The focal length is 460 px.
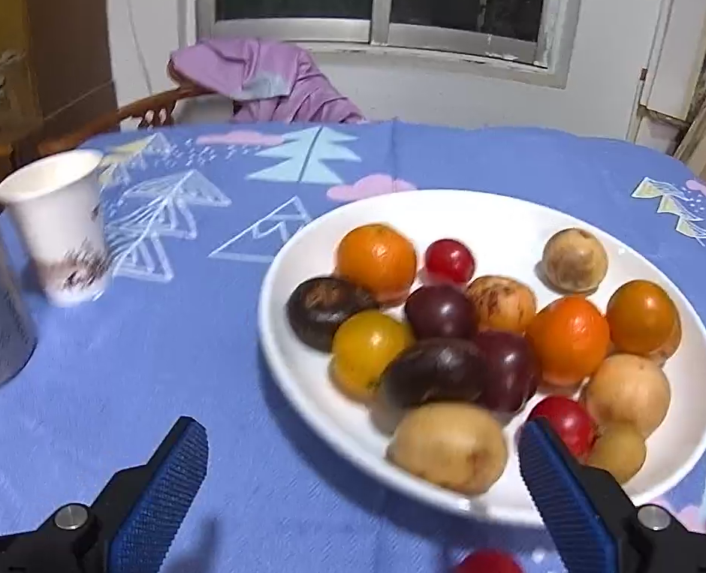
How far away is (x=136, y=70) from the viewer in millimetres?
1169

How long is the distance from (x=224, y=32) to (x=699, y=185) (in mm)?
1326

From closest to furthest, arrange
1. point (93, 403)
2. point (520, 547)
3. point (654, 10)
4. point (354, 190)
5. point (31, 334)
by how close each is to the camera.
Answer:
point (520, 547), point (93, 403), point (31, 334), point (354, 190), point (654, 10)

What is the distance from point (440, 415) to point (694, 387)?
0.154 m

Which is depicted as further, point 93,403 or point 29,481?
point 93,403

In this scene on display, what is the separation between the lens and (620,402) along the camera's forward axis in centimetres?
18.0

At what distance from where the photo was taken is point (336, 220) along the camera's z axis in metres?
0.294

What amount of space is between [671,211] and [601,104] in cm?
108.6

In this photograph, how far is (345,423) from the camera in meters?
0.192

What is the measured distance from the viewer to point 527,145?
1.708 ft

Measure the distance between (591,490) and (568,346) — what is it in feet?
0.435

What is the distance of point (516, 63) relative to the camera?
1282mm

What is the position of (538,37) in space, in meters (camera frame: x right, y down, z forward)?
(0.595, -0.812, 1.254)

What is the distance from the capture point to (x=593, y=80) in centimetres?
122.0

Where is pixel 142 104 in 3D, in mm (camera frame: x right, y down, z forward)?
(-486, -423, 930)

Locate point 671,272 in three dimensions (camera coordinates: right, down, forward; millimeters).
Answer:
(274, -14, 330)

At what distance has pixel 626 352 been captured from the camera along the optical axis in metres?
0.200

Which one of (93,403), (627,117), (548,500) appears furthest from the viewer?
(627,117)

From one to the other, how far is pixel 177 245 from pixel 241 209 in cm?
6.5

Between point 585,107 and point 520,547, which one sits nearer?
point 520,547

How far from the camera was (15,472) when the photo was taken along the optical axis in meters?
0.164

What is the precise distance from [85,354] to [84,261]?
6.1 centimetres

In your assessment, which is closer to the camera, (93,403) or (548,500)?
(548,500)
